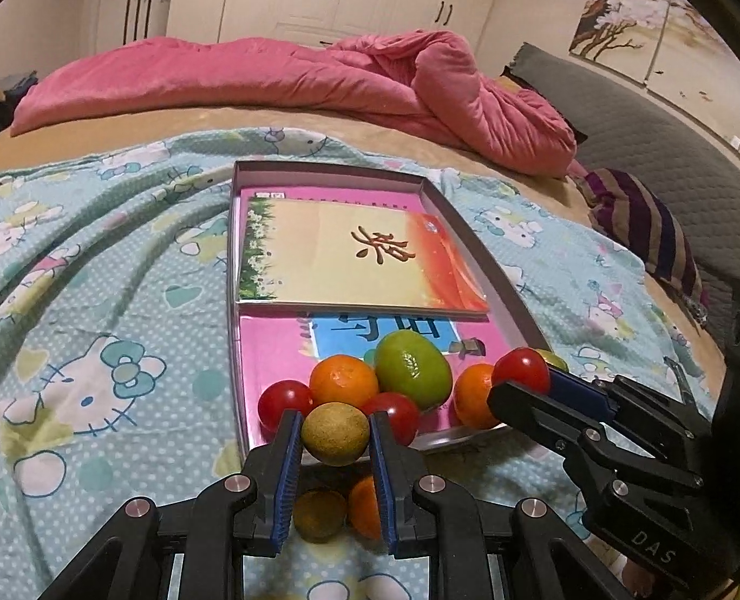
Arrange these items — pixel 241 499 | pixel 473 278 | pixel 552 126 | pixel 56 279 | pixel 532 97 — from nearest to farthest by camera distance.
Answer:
pixel 241 499
pixel 56 279
pixel 473 278
pixel 552 126
pixel 532 97

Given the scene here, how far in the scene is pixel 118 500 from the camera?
101 millimetres

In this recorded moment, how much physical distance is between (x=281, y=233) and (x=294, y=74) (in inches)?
20.02

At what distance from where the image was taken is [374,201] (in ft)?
1.189

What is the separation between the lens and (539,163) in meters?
0.675

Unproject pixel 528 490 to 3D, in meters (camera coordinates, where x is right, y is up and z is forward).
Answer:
(0.109, -0.122, 0.178)

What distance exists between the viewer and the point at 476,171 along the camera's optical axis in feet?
2.028

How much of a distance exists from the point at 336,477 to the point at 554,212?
0.697 meters

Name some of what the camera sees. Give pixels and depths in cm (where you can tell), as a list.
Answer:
- tray [236, 288]
- kiwi [336, 432]: 10.3 cm

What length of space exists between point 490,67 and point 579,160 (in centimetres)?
115.2

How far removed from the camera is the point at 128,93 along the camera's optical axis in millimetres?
436

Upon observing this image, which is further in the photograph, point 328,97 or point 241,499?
point 328,97

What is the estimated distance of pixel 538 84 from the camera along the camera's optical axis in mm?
1428

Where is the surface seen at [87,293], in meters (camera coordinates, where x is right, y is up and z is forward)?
(-0.200, 0.011, 0.177)

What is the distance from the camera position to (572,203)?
2.625 feet

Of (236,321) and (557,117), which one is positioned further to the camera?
(557,117)

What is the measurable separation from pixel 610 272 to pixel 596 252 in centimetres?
5.2

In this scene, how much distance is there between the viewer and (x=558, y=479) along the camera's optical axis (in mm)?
186
